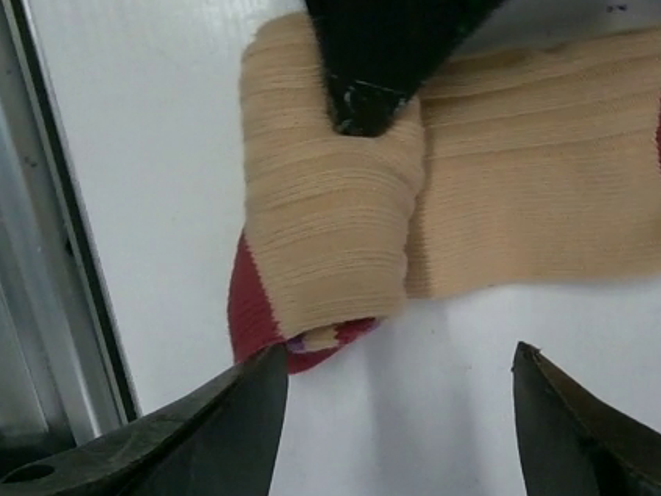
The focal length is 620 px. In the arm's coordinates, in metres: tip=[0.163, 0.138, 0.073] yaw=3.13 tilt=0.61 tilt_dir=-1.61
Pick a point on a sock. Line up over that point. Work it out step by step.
Sock: at (599, 158)
Going straight down, the gripper lands at: (401, 300)
Error right in the picture ~ 0.061 m
Error up in the picture ~ 0.045 m
Picture right, in the arm's axes = (cos(yaw), sin(yaw)) = (cos(3.13), sin(3.13)) = (-1.000, 0.012)
Picture up, in the arm's axes = (-sin(yaw), cos(yaw)) = (-0.012, -1.000)
Move = error right * picture right + error up * picture up = 0.061 * (-1.000, 0.012) + 0.045 * (-0.012, -1.000) = (-0.062, -0.044) m
New position = tip + move = (0.163, 0.138) + (-0.062, -0.044) = (0.101, 0.094) m
Length of the move = sqrt((-0.062)**2 + (-0.044)**2) = 0.076 m
Lined up to begin with (within 0.02 m)? 0.076 >= 0.02, so no
